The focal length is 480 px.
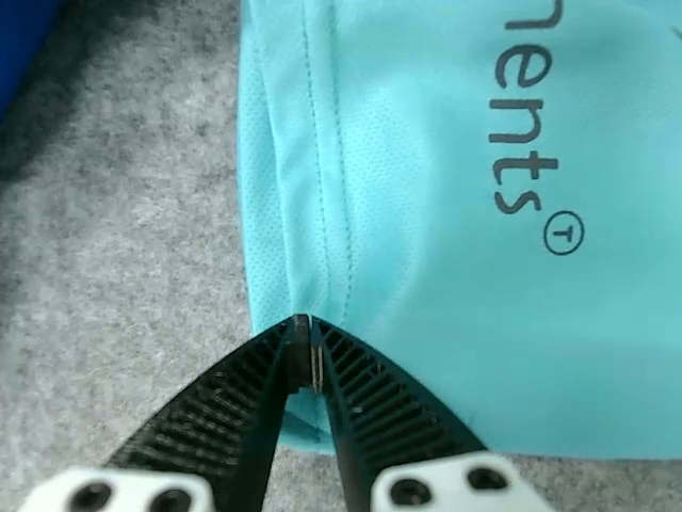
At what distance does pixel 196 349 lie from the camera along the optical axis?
0.449 feet

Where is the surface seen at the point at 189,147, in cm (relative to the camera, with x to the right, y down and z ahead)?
(-3.8, -2.8, 13.3)

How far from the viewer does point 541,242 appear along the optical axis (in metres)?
0.124

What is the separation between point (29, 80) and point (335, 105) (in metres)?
0.085

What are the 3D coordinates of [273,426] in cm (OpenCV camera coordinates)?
(-1.2, 3.8, 10.3)

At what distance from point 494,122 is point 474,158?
1.0 cm

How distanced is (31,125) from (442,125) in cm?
11.2

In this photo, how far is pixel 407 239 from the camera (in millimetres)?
126

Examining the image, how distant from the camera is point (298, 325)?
123 millimetres

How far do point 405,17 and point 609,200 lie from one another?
2.68 inches

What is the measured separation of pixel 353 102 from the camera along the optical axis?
0.124m

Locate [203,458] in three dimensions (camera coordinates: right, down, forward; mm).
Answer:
(-21, 35, 82)

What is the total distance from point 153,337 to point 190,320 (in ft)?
0.037

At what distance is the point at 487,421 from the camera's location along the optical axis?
0.423ft

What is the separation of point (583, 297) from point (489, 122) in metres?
0.051

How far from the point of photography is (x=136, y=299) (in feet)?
0.448

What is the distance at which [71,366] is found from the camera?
0.454ft

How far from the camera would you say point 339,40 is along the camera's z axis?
122mm
